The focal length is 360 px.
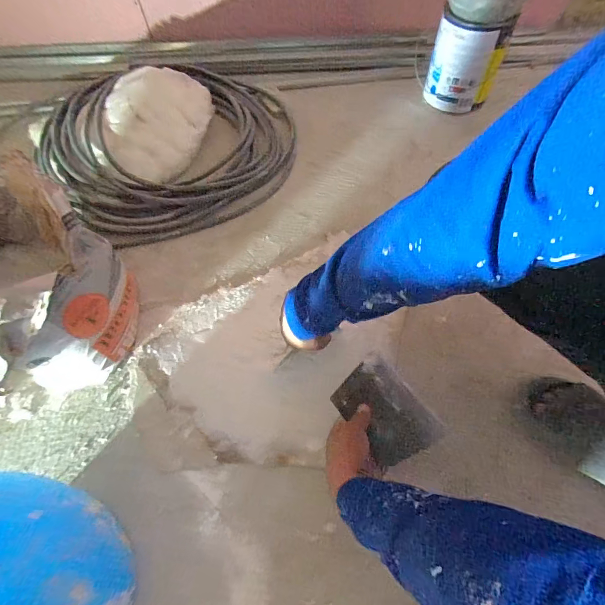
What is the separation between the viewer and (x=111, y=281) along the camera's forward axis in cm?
56.7

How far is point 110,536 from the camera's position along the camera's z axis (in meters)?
0.48

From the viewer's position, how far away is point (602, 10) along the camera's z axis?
111.5 cm

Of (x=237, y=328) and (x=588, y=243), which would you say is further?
(x=237, y=328)

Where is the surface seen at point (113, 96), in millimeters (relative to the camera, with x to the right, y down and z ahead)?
(-439, -478, 841)

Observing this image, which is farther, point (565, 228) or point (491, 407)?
point (491, 407)

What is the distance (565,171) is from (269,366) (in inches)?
19.35

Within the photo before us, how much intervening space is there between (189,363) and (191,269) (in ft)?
0.66

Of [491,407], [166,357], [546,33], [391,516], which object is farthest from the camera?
[546,33]

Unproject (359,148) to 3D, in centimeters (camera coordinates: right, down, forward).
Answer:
(14.5, -39.0, 91.9)

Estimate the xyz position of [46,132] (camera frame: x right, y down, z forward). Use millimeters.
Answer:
(-597, -396, 845)

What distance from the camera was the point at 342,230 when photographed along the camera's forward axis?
763 millimetres

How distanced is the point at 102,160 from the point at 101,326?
1.472 ft

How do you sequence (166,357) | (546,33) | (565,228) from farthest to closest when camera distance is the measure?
(546,33), (166,357), (565,228)

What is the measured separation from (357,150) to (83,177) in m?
0.65

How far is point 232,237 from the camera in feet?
2.56

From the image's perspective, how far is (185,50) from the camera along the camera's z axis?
1.10 meters

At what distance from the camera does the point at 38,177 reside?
1.556ft

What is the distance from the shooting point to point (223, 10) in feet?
3.56

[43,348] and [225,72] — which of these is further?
[225,72]

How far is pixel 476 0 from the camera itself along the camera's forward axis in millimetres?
732

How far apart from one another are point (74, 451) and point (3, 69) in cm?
123.7

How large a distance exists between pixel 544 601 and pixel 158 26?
55.32 inches
